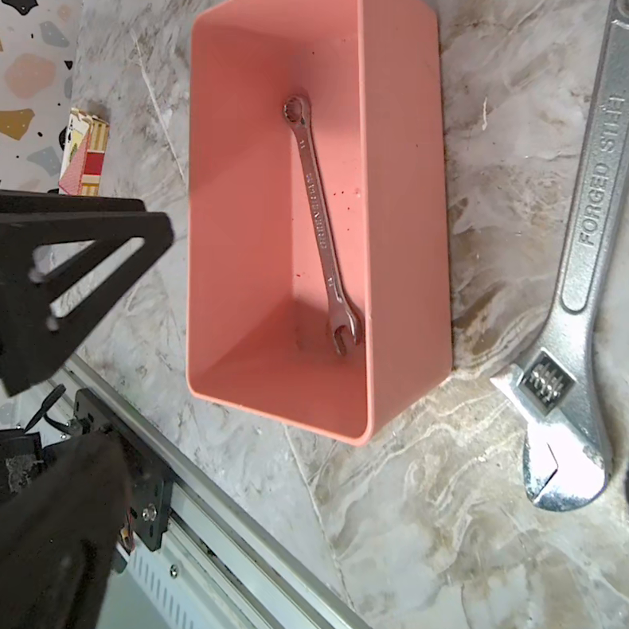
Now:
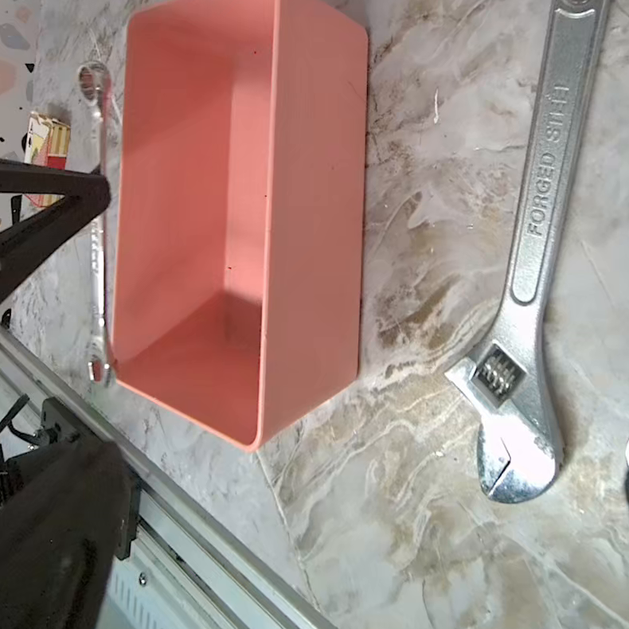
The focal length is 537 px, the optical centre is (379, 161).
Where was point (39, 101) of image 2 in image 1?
[78, 98]
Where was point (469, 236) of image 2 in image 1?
[516, 244]
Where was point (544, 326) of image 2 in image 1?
[594, 335]
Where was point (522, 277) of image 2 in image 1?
[573, 286]
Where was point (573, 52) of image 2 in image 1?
out of view
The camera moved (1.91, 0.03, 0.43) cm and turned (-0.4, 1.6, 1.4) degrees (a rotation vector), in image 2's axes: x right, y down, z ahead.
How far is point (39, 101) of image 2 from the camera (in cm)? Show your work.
In image 1: (78, 98)
Lens distortion: small
With the camera's turn undone = (78, 98) rotated by (0.4, -1.6, -1.4) degrees = (56, 101)
Shift in x = 56 - 39 = 17 px
Pixels from centre = 56 - 379 = -323 px
Depth = (focal length × move right - pixels from centre × move ahead) / shift = (537 × 1.91 - (-323) × 0.43) / 17 = (1025.67 - (-138.89)) / 17 = 1164.56 / 17 = 68.5 cm
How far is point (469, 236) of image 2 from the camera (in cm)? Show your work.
In image 1: (516, 244)
Lens distortion: small
With the camera's turn undone = (516, 244) rotated by (0.4, -1.6, -1.4) degrees = (502, 236)
Shift in x = 502 - 469 = 33 px
Pixels from centre = 502 - 379 = 123 px
Depth = (focal length × move right - pixels from centre × move ahead) / shift = (537 × 1.91 - 123 × 0.43) / 33 = (1025.67 - 52.89) / 33 = 972.78 / 33 = 29.5 cm
